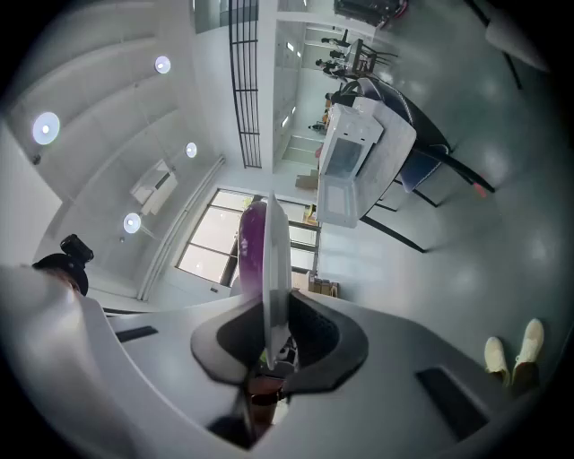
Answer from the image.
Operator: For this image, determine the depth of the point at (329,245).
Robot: Somewhere near 3296 millimetres.
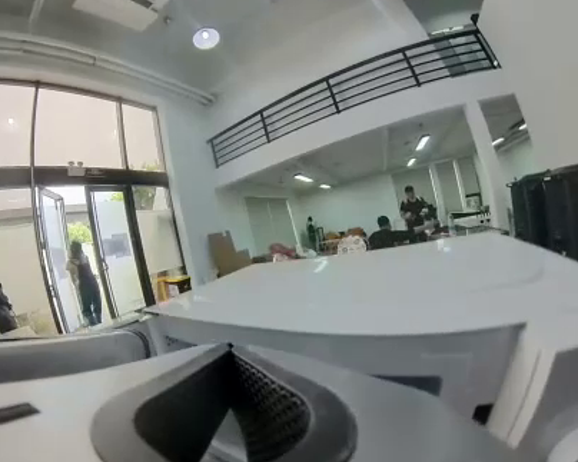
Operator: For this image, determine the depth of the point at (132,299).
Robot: Somewhere near 2943 millimetres.
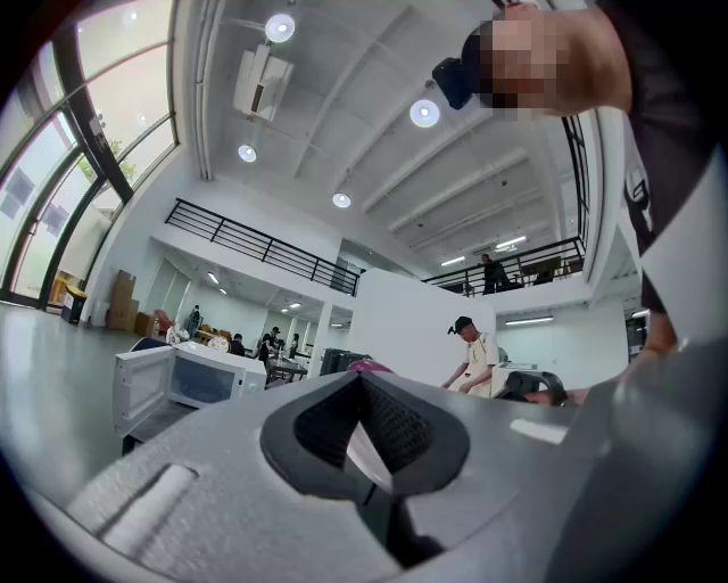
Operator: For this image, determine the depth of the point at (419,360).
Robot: Somewhere near 2833 millimetres.
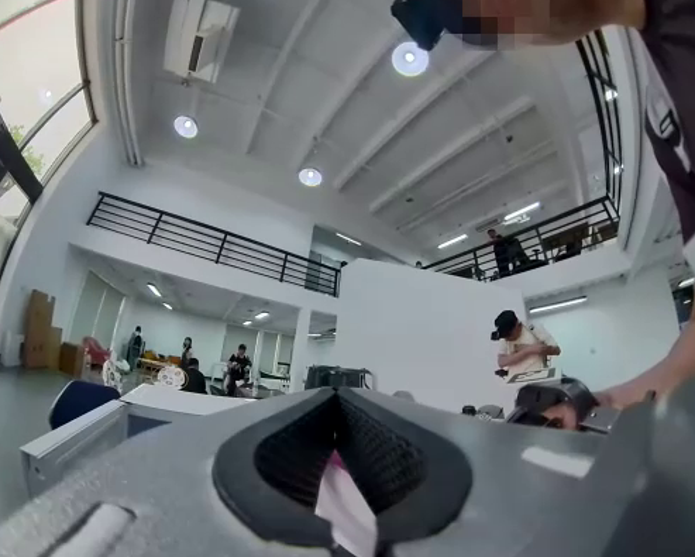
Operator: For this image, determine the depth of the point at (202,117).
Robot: Somewhere near 3676 millimetres.
